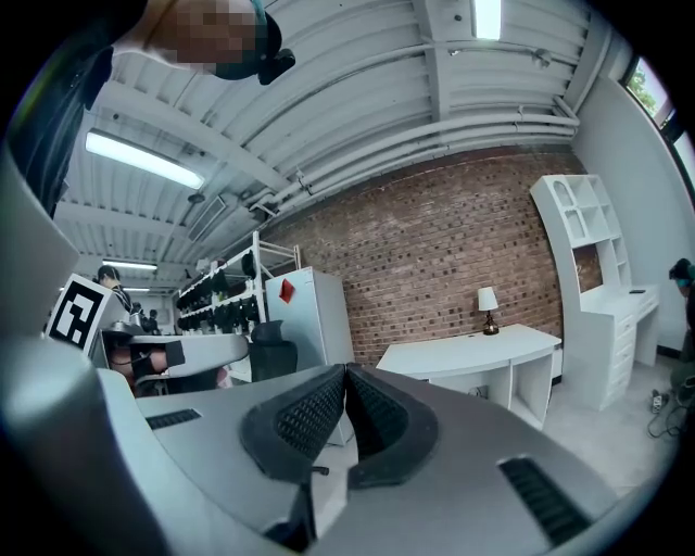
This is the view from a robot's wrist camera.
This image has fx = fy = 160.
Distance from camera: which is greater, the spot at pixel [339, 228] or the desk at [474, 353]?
The spot at pixel [339, 228].
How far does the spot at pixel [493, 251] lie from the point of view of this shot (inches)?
It's about 46 inches away.
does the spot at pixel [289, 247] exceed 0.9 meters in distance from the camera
yes
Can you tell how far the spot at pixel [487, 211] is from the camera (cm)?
121 centimeters.
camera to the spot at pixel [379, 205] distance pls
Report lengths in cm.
Estimated at 162 centimeters.
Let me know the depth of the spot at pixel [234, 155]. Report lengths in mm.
The camera is 1173 millimeters from the spot at pixel [234, 155].
